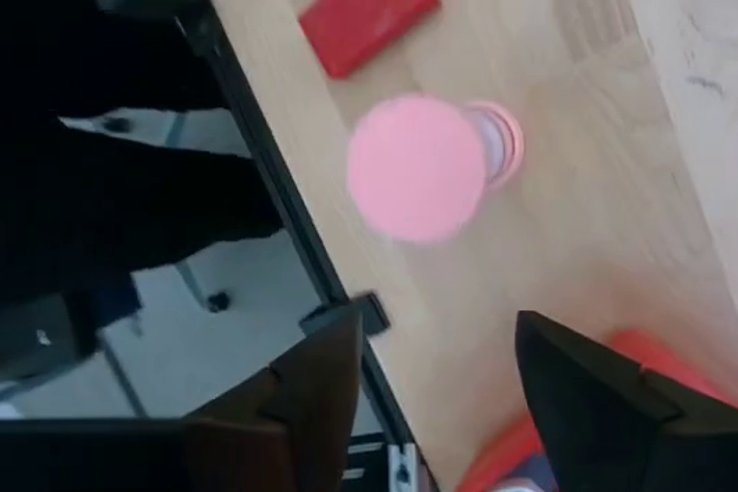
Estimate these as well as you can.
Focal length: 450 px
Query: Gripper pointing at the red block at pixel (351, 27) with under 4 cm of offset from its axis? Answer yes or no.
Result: No.
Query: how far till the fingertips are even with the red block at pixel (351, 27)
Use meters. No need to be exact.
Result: 0.14
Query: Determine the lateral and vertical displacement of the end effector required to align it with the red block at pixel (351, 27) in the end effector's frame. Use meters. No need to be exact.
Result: left by 0.03 / up by 0.08
